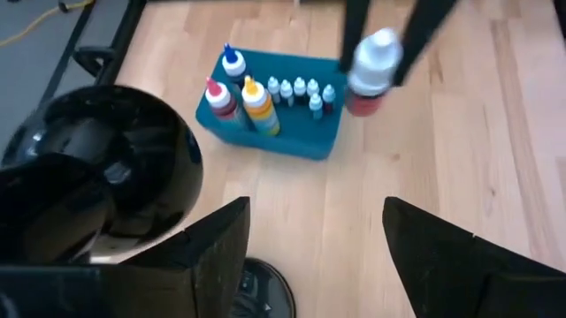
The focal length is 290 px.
In the gripper's frame, the teal box seen at (268, 65) sits relative to its pointing line, up or down, at 45 mm up.
The gripper is lined up with the white ribbed cap seen at (378, 54) once it moves 21 mm right and 57 mm up.
To line the gripper up with the teal box seen at (268, 65), it needs to move 36 mm left.
By my estimate, the teal box seen at (268, 65) is 400 mm from the camera.
